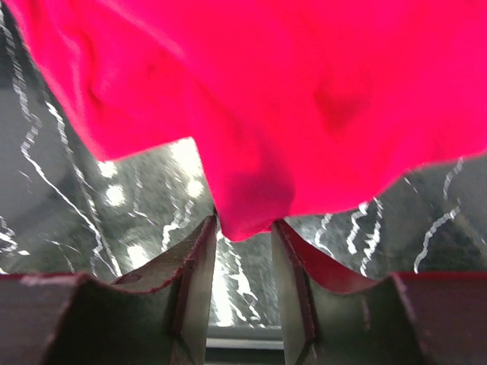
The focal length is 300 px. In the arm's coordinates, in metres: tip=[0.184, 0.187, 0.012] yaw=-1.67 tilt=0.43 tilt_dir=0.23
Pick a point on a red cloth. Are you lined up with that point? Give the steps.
Red cloth: pixel (308, 102)
Spot straight below the gripper: (243, 224)
Error right in the picture ~ 0.027 m
Error up in the picture ~ 0.061 m
Picture right, in the arm's axes = (cos(yaw), sin(yaw)) = (cos(-1.67), sin(-1.67)) = (-0.099, -0.995)
Picture up, in the arm's axes = (-sin(yaw), cos(yaw)) = (0.995, -0.099)
Move = error right * picture right + error up * picture up = 0.027 * (-0.099, -0.995) + 0.061 * (0.995, -0.099) = (0.058, -0.033) m
Goal = tip + move = (0.184, 0.187) + (0.058, -0.033) = (0.242, 0.154) m
Distance to move = sqrt(0.058**2 + (-0.033)**2) = 0.067 m
Lined up (within 0.02 m)? 0.067 >= 0.02, so no
